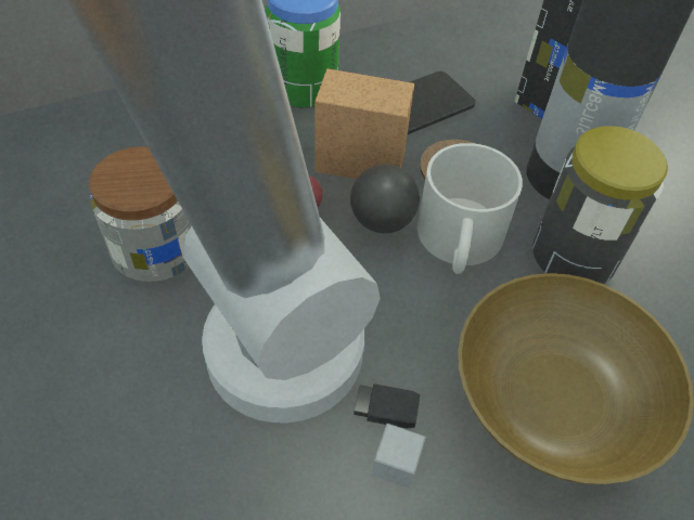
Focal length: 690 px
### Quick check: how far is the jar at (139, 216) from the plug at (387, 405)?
251 millimetres

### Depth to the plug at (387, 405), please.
549 millimetres

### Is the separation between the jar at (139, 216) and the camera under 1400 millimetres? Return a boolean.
true

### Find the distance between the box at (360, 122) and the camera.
659 millimetres

